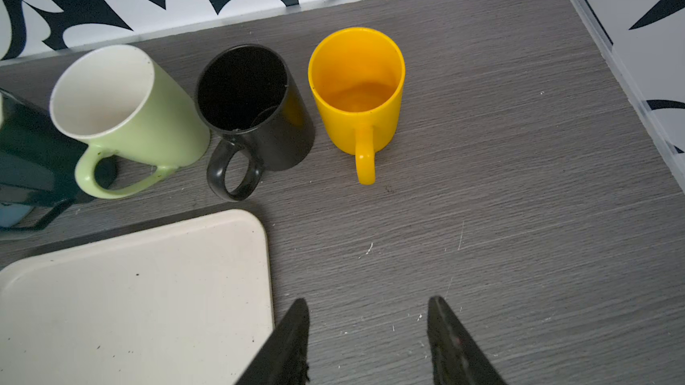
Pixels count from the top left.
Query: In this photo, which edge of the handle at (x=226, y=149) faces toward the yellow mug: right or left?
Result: right
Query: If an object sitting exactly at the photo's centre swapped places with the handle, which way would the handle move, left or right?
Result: right
